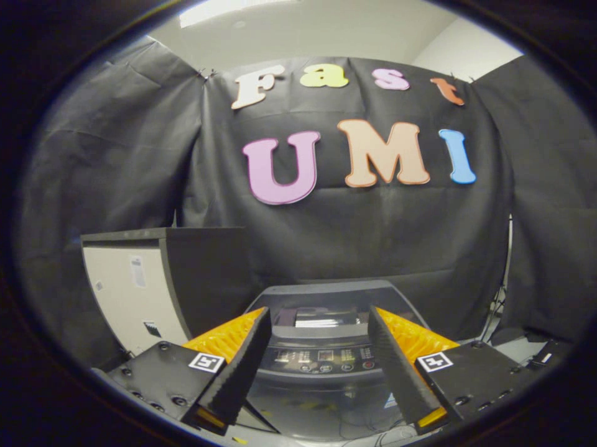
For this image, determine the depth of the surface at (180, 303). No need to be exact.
around 24 cm
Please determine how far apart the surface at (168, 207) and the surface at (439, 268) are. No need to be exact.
around 109 cm
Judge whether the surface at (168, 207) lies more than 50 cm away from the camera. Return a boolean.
true
